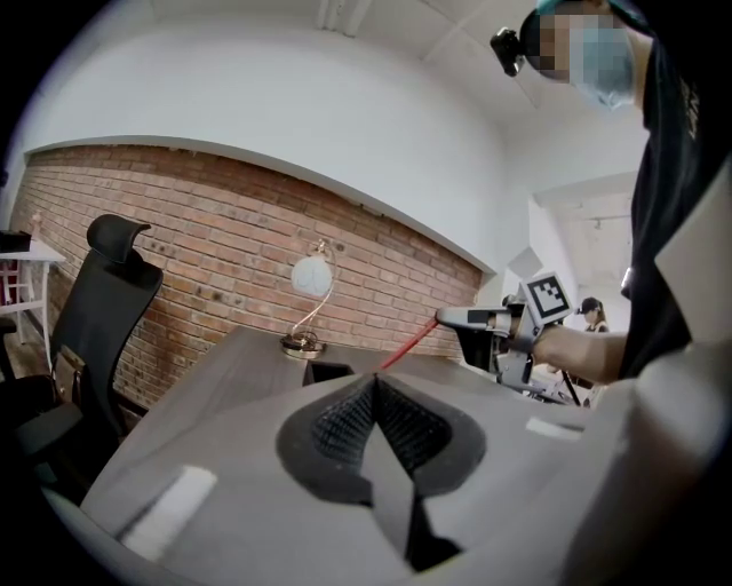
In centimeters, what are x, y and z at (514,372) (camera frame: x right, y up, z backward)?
(19.5, -10.8, -17.6)

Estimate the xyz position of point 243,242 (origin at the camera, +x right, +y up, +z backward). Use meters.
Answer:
(-0.512, 0.203, -0.607)

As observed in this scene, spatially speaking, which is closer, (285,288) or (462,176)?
(285,288)

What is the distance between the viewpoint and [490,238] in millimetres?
983

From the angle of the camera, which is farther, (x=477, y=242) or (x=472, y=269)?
(x=472, y=269)

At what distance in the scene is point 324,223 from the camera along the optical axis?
0.728 m

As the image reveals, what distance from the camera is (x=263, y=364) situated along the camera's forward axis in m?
0.418

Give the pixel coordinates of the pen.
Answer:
[408,343]

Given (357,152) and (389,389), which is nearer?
(389,389)

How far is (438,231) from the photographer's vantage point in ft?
2.626

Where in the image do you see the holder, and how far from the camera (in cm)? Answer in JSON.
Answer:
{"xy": [329, 370], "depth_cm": 30.8}

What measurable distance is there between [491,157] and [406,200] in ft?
3.532

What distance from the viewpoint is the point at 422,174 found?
748 millimetres

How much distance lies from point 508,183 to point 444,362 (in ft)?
4.834

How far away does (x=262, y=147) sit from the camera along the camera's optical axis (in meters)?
0.481

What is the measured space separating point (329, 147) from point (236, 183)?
43.1 centimetres

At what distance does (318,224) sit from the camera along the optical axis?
72.0cm

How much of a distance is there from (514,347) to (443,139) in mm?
1202

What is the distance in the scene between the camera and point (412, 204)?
0.735 metres
